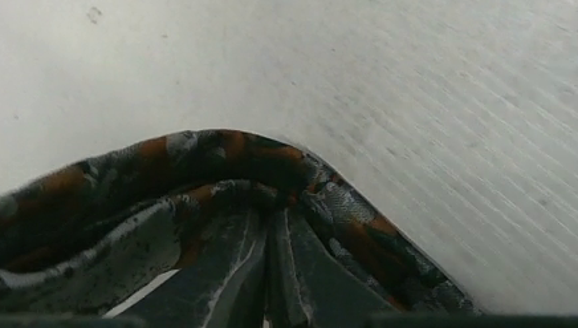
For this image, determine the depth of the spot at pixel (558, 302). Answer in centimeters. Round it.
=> 12 cm
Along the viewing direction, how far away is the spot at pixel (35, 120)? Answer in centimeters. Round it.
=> 24 cm
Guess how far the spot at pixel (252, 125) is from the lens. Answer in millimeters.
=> 163 mm
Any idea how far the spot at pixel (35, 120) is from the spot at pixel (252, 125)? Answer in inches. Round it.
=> 5 in
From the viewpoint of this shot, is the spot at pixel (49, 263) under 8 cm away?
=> No
